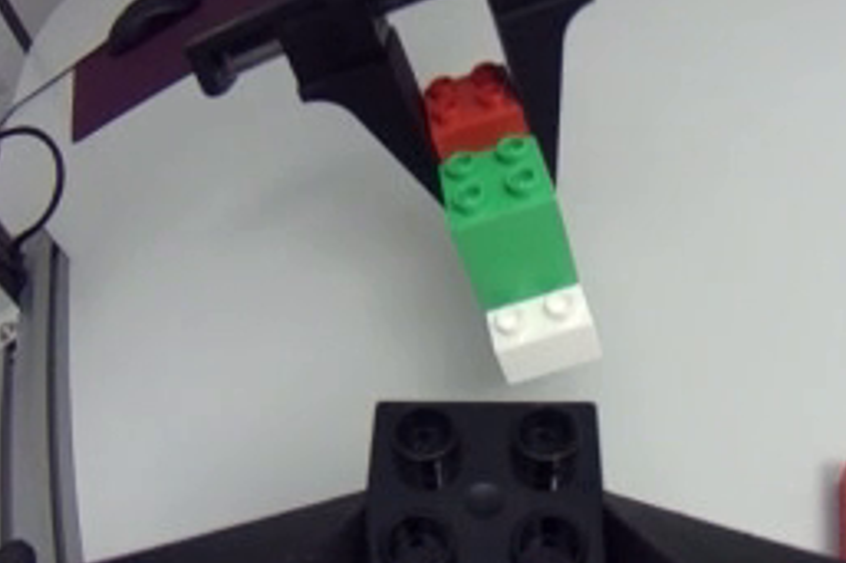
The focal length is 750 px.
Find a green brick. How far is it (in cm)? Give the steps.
Location: (505, 222)
Endpoints: (484, 152), (528, 297)
Size in pixels = √((528 - 484)² + (297 - 152)²) = 152 px
Real size ≈ 4.6 cm
Distance from the camera = focal length × real size / size in pixels = 750 × 4.6 / 152 = 22.7 cm
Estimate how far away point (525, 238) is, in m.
0.217
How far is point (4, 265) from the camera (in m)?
0.408
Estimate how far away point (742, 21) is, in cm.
48.8
